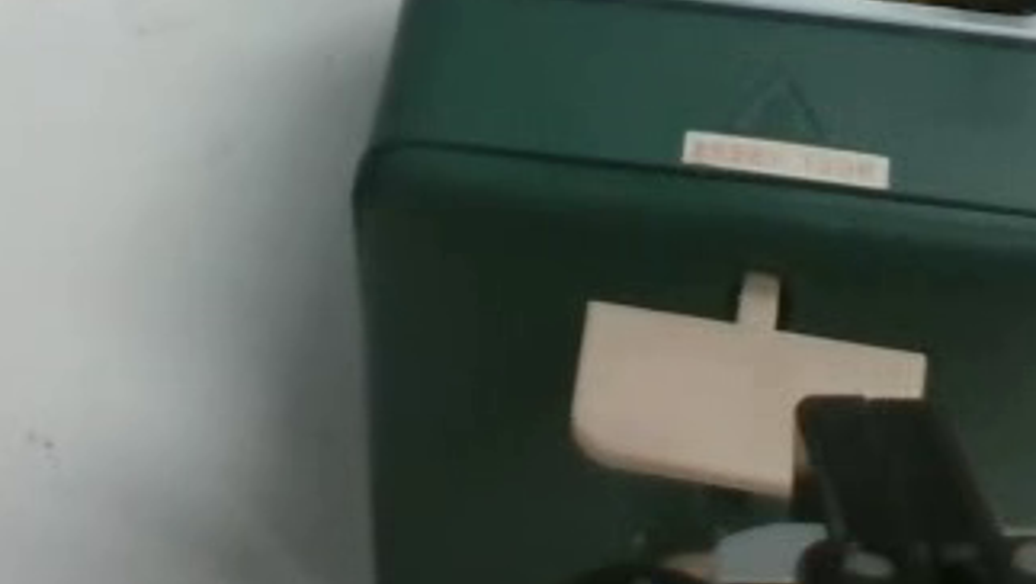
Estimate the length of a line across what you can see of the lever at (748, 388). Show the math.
True size ≈ 3.2 cm
Endpoints: (731, 488), (769, 276)
Size in the image = sqrt((769 - 731)^2 + (488 - 276)^2) = 215 px
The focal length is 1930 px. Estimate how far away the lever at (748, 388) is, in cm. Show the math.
Distance = focal length * true size / size in the image = 1930 * 3.2 / 215 = 28.7 cm
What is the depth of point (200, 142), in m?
0.492
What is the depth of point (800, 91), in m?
0.293
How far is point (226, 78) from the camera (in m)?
0.506
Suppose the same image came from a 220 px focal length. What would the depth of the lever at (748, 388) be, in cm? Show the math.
Distance = focal length * true size / size in the image = 220 * 3.2 / 215 = 3.3 cm
